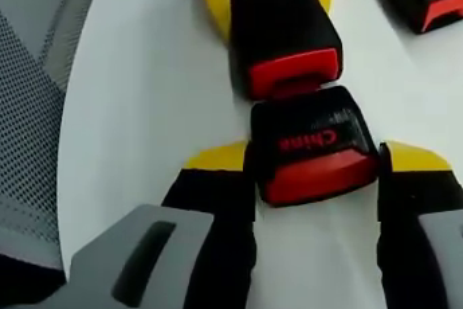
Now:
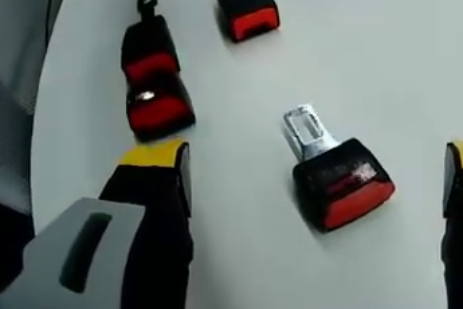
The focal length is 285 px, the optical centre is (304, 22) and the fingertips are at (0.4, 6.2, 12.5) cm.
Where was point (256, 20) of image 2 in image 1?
[454, 6]
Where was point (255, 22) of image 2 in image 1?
[452, 7]
